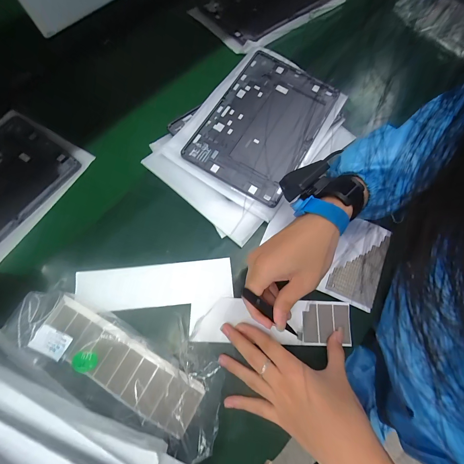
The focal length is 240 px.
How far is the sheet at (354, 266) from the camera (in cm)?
34.7
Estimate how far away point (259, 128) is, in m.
0.376
